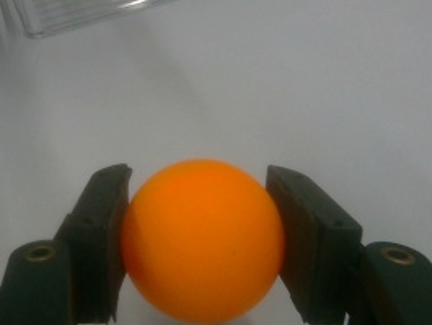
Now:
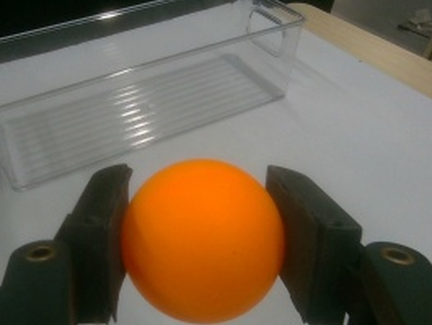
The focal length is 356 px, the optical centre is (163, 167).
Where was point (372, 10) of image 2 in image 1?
out of view
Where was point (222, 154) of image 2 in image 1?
[263, 10]
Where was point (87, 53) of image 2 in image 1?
out of view
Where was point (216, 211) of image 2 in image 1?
moved
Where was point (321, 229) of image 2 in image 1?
on the gripper
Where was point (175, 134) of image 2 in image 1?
out of view
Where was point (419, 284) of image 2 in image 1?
on the gripper
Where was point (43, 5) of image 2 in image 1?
out of view
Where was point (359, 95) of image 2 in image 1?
out of view
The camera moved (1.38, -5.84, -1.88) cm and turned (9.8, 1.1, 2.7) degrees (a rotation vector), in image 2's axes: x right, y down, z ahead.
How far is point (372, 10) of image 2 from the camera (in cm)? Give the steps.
Same point in image 1: out of view, so can't triangulate
Depth ≈ 194.1 cm
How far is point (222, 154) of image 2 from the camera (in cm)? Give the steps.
Same point in image 1: (263, 10)
Lens distortion: small
Corrected for the turn = (263, 10) rotated by (-9.8, -1.1, -2.7) degrees = (244, 75)
Disparity in y = 75 - 154 = -79 px
Pixels from centre = 75 - 167 = -92 px
Depth = (focal length · move down - pixels from centre · move ahead) / disparity = (356 · (-5.84) - (-92) · (-1.88)) / (-79) = (-2079.04 - 172.96) / (-79) = -2252 / (-79) = 28.5 cm
